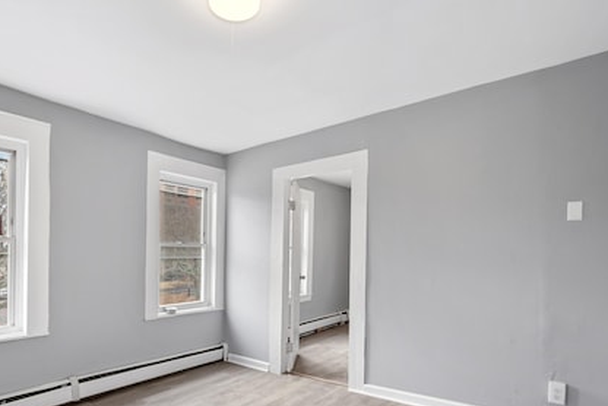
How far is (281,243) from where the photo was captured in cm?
398

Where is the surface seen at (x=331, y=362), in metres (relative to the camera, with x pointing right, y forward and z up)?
(0.30, 4.20, -1.88)

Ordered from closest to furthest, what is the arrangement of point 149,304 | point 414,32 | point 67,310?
point 414,32, point 67,310, point 149,304

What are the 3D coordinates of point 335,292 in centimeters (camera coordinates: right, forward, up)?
(51, 633, -157)

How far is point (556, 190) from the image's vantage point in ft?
8.95

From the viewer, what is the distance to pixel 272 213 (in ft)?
13.4

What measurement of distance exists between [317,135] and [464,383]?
8.45 feet

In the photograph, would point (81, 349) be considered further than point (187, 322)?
No

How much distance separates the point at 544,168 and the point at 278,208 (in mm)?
2357

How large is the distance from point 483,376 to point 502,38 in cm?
231

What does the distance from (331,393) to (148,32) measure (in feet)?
10.3

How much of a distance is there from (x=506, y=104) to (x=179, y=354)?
373cm

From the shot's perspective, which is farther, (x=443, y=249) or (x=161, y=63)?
(x=443, y=249)

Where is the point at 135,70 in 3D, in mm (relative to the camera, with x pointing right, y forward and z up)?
(-1178, 2589, 898)

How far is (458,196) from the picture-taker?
10.1 ft

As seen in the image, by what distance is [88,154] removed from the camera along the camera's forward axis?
126 inches

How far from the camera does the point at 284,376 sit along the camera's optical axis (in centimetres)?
373

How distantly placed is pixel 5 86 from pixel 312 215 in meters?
4.15

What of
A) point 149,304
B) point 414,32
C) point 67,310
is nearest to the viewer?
point 414,32

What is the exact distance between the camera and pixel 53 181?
116 inches

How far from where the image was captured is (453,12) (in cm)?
215

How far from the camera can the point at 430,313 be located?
3.07 meters

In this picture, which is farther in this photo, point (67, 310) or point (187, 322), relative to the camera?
point (187, 322)
